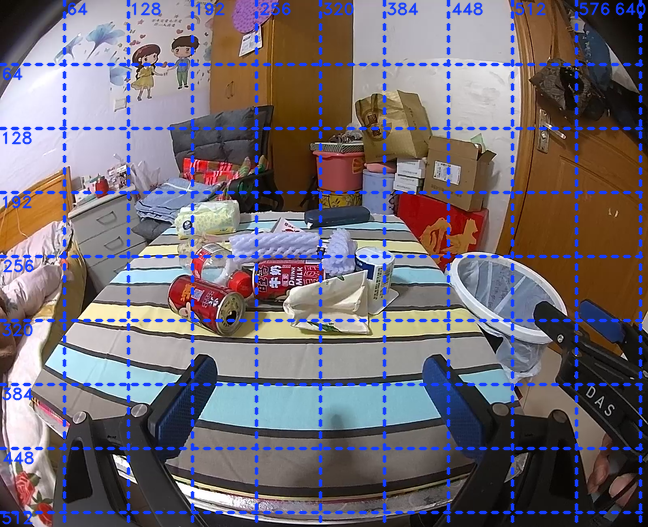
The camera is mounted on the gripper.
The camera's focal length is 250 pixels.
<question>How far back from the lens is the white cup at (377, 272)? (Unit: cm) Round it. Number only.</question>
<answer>27</answer>
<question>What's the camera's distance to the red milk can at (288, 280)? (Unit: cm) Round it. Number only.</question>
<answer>27</answer>
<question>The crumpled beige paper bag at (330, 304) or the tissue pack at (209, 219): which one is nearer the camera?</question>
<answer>crumpled beige paper bag</answer>
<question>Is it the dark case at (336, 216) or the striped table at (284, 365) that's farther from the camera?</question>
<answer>dark case</answer>
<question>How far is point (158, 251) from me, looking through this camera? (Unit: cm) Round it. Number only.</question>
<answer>42</answer>
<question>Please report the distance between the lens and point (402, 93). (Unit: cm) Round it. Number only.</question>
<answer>73</answer>
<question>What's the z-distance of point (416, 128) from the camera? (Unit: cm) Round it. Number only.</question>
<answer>80</answer>
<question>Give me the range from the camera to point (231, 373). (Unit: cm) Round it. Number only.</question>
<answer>21</answer>
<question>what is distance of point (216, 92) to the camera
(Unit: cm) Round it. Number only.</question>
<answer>111</answer>
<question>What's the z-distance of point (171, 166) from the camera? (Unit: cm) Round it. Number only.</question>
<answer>121</answer>
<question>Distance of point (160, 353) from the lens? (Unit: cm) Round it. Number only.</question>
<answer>22</answer>
